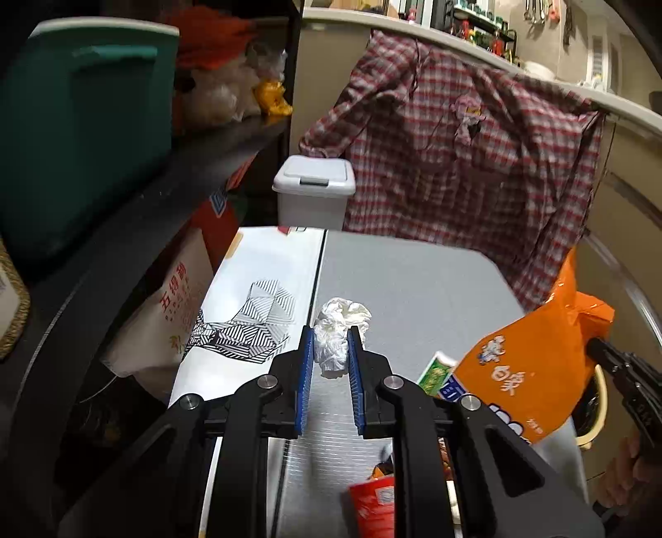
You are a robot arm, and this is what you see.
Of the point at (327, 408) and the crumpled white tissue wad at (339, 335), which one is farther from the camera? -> the point at (327, 408)
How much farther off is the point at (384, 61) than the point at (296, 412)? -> approximately 45.4 cm
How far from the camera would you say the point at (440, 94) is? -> approximately 58.2 cm
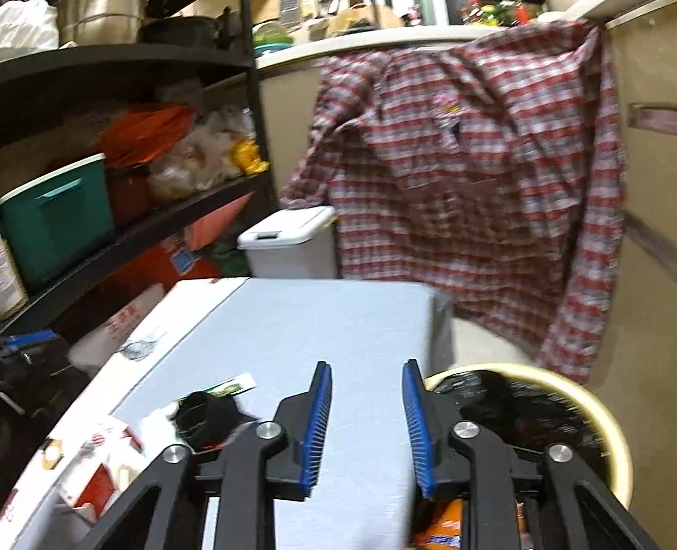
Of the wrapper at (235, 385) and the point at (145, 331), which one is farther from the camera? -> the point at (145, 331)
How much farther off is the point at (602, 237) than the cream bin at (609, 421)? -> approximately 16.9 cm
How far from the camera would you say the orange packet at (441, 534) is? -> approximately 30.5 cm
